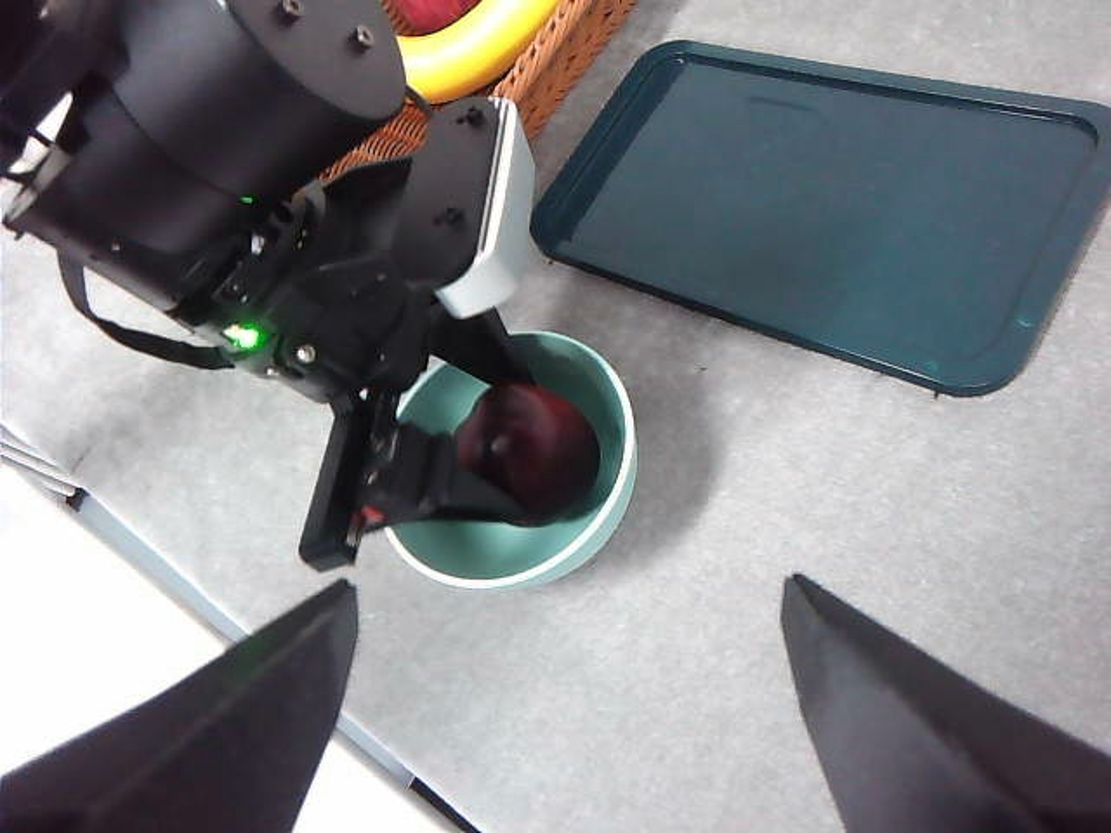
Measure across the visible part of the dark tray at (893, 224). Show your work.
Real span ≈ 26.6 cm
Opposite edges: (604, 109), (1072, 265)
Apparent span = √((1072 − 604)² + (265 − 109)²) = 493 px
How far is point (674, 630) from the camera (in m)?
0.33
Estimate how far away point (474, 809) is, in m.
0.33
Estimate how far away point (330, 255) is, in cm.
24.1
